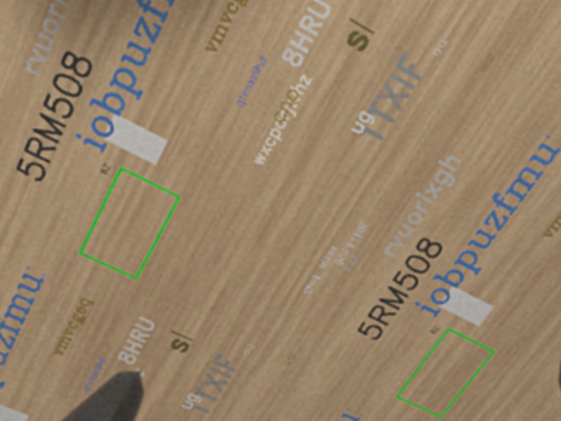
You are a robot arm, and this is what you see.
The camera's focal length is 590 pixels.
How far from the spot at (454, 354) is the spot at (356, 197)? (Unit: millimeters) roughly 124 millimeters
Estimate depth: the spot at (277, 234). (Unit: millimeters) roughly 340 millimeters
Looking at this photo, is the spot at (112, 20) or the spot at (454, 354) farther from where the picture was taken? the spot at (454, 354)
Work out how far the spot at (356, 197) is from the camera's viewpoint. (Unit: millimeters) roughly 326 millimeters
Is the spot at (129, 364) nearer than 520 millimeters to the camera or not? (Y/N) Y
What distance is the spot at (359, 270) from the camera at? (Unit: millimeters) roughly 346 millimeters
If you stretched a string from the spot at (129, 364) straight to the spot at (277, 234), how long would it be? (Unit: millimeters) roughly 129 millimeters
